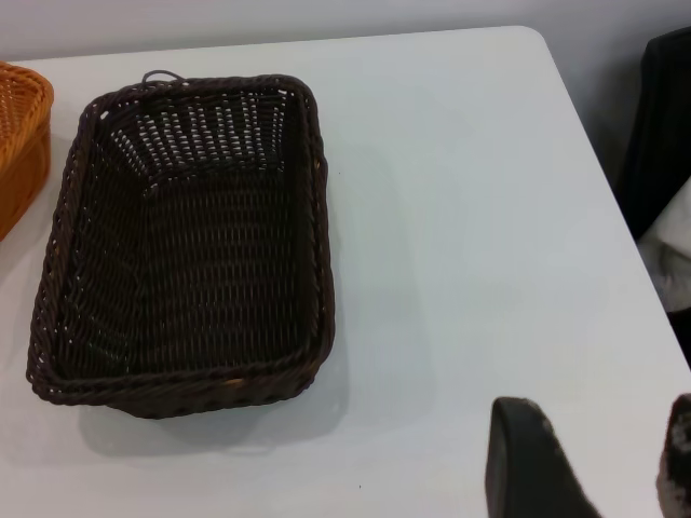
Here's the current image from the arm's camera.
Prompt: Point to any brown basket.
Response: 19,130

Prompt: How much distance lies between the point at 633,419 and the black basket at pixel 185,248, point to point? Round it.
Response: ~16 inches

